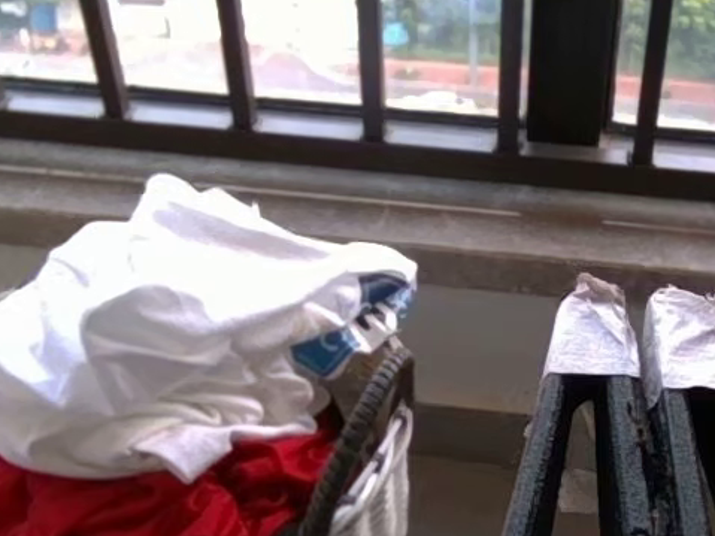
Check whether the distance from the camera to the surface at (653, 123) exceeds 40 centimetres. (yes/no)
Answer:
Yes.
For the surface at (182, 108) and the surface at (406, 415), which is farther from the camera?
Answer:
The surface at (182, 108).
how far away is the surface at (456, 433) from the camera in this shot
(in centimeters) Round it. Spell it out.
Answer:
One hundred seven centimetres.
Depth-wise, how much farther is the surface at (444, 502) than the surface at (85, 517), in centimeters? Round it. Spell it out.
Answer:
Forty-nine centimetres.
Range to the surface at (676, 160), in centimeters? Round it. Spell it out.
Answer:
Ninety-two centimetres.
